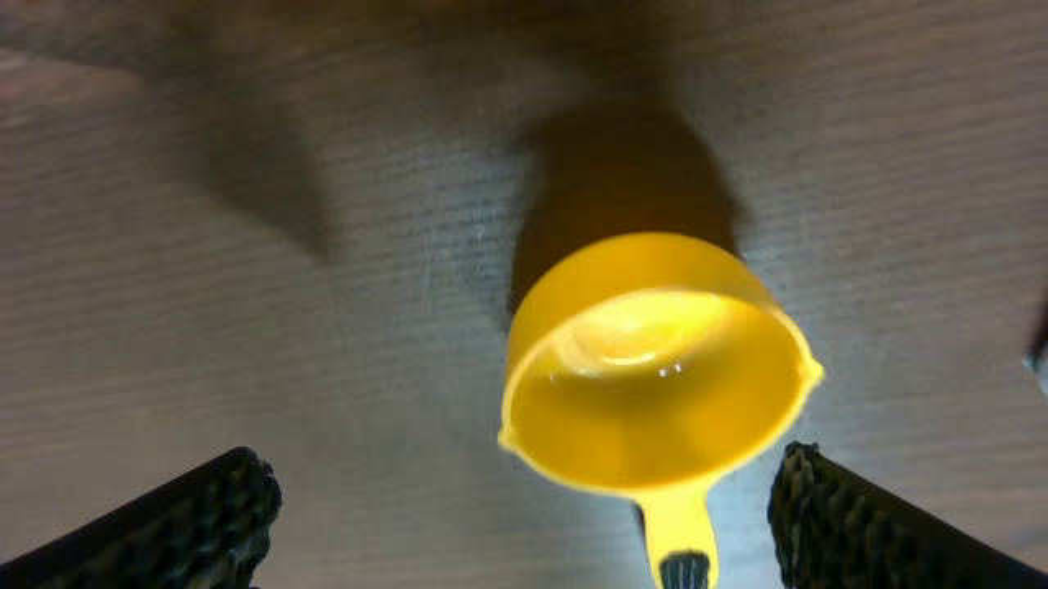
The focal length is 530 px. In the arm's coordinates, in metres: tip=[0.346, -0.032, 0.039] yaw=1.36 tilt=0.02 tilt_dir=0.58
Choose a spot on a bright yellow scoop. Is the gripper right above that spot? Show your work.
Bright yellow scoop: at (664, 373)
Going straight down, the gripper lands at: (522, 408)
Offset right in the image ≈ 0.040 m
Offset up in the image ≈ -0.013 m (measured parallel to the ground, though from here the point appears above the landing spot)
Image right, in the arm's axes = (cos(yaw), sin(yaw)) = (cos(1.36), sin(1.36)) = (0.209, 0.978)
Image up, in the arm's axes = (-sin(yaw), cos(yaw)) = (-0.978, 0.209)
Move = offset right × image right + offset up × image up = 0.040 × (0.209, 0.978) + (-0.013) × (-0.978, 0.209) = (0.021, 0.036) m
New position = tip + move = (0.346, -0.032) + (0.021, 0.036) = (0.367, 0.004) m
Length of the move = √(0.021² + 0.036²) = 0.042 m
Lined up (within 0.02 m)? 0.042 ≥ 0.02, so no
